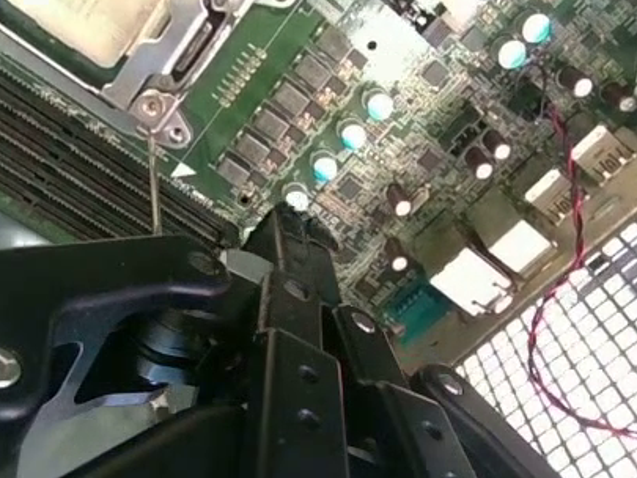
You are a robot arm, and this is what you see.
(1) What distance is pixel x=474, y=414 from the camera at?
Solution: 11.1 centimeters
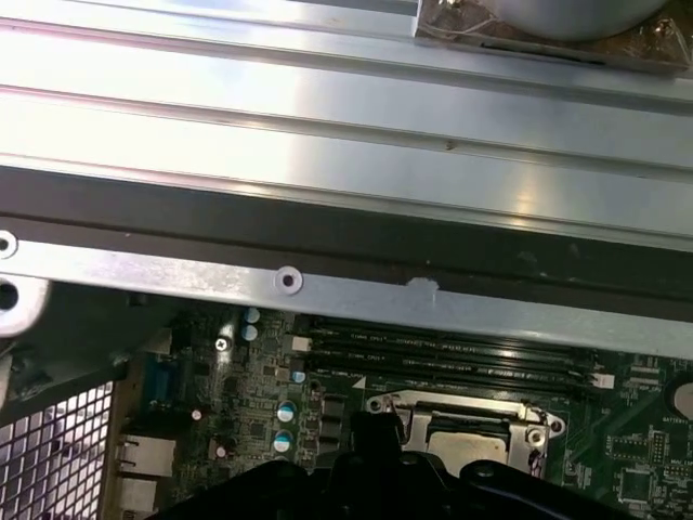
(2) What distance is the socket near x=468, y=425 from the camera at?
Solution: 21.5 centimeters
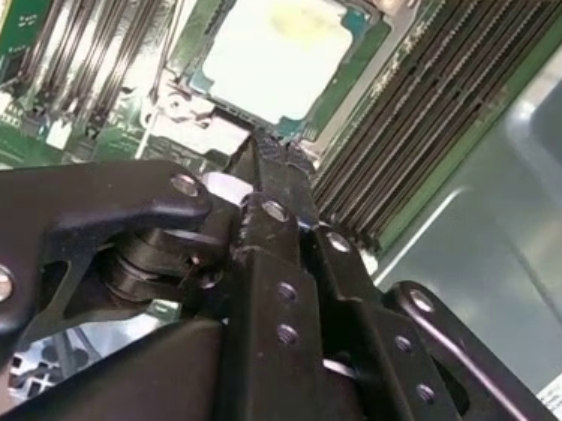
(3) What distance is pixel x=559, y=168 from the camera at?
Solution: 20.6 centimeters
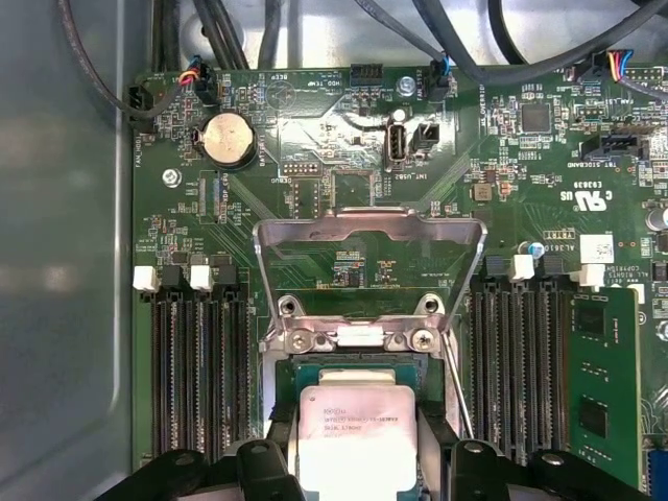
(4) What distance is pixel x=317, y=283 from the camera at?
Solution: 16.3 centimeters
